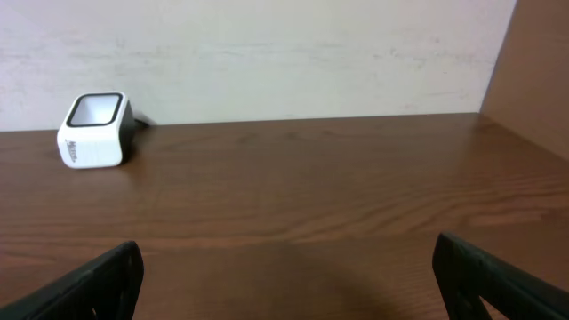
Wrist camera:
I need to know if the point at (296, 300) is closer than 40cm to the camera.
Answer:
yes
